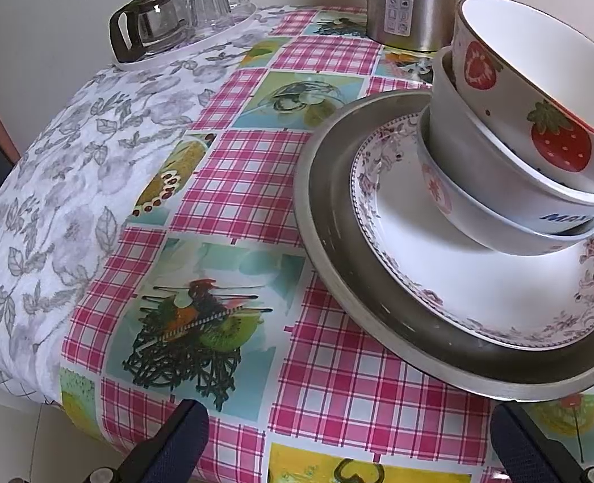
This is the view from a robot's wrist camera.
I need to know if the point at (446,201) is closer than 200 mm to the camera. yep
I need to know if the point at (172,437) is closer than 170 mm to the camera. yep
I need to know if the point at (367,464) is closer than 100 mm to the camera. nope
